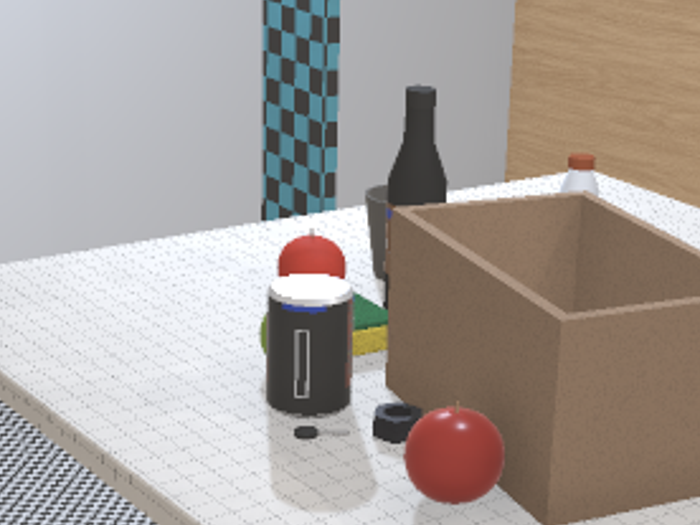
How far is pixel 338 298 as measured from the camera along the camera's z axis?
4.484 feet

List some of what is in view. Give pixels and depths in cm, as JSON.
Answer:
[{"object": "can", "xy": [310, 346], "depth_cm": 136.7}]

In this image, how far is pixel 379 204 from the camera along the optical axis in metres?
1.708

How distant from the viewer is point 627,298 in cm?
141.6

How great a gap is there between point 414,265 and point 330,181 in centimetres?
135.5

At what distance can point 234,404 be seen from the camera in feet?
4.659

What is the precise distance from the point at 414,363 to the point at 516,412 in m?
0.186

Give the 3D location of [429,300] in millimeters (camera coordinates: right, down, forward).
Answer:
(67, 32, 1358)

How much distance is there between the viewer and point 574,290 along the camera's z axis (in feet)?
4.930

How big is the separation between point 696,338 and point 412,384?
297 mm

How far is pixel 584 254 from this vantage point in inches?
58.23

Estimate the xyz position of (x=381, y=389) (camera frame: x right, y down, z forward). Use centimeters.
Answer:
(2.8, 11.5, 145.8)

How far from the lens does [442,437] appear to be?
121.0cm

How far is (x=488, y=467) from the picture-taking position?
1211mm
